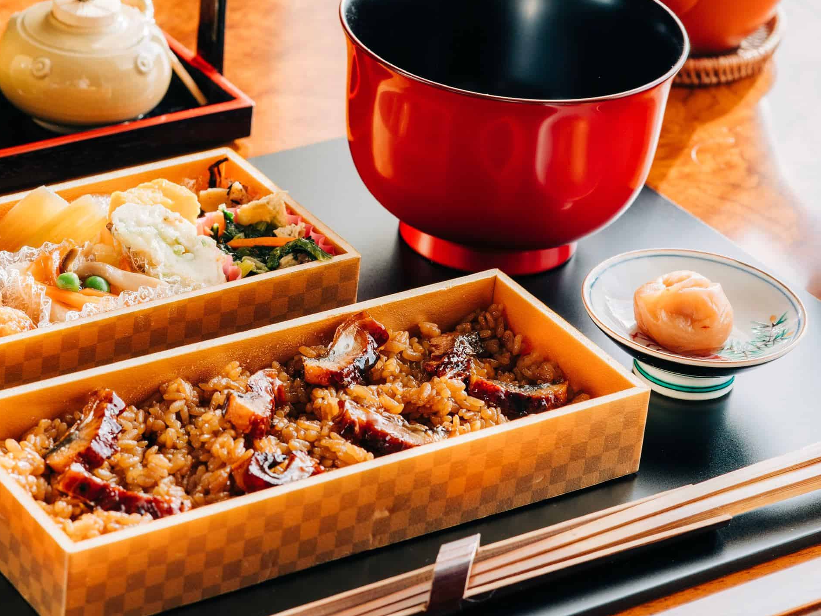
Please report the distance between the lens and the checkered pattern bento box at (x=300, y=505). [cm] Answer in a sentence.
The camera is separated from the checkered pattern bento box at (x=300, y=505) by 67 centimetres.

Compute the norm of the vector from the small ceramic dish at (x=696, y=373) to the black lacquer stand at (x=1, y=128). [cm] Answer in a sentence.
The vector from the small ceramic dish at (x=696, y=373) to the black lacquer stand at (x=1, y=128) has a length of 28 centimetres.

What's the range from the camera to the bento box with rice at (x=282, y=449)? [cm] Answer in a sentence.
Along the camera's viewing axis, the bento box with rice at (x=282, y=449) is 70 centimetres out.

Need the small ceramic dish at (x=696, y=373)'s length. [cm] Answer in a sentence.
The object referred to as the small ceramic dish at (x=696, y=373) is roughly 7 centimetres long.

